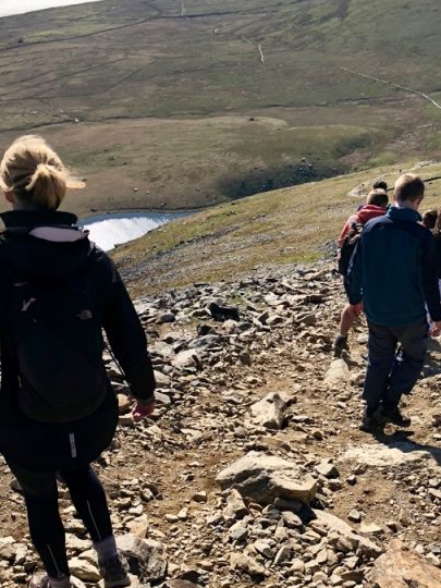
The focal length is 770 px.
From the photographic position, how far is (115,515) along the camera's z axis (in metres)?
9.68

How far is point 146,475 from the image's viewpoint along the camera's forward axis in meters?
10.7

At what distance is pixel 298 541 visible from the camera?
8.96 m

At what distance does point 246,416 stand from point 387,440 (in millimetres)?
2362

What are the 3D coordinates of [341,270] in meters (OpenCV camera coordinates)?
(2.51, -0.47, 16.09)

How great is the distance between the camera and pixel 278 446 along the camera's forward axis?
1185 cm

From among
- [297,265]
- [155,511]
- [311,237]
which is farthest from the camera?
[311,237]

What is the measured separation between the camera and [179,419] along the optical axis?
41.6 feet

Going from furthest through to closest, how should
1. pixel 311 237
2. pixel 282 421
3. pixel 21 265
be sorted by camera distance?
1. pixel 311 237
2. pixel 282 421
3. pixel 21 265

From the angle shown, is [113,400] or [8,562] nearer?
[113,400]

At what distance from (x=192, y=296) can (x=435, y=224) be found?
1669 cm

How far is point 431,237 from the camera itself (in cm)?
1152

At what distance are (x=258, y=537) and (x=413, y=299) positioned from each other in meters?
4.53

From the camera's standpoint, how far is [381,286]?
38.5 feet

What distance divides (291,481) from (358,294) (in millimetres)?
4893

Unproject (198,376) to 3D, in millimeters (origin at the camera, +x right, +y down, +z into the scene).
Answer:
(-408, 1562, 14531)

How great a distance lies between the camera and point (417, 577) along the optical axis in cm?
807

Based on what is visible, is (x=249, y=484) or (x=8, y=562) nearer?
(x=8, y=562)

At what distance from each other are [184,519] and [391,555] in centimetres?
266

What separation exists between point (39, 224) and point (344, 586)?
502cm

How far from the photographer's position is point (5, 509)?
9465 millimetres

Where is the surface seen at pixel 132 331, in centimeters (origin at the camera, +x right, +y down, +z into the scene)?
(-79, 35, 701)
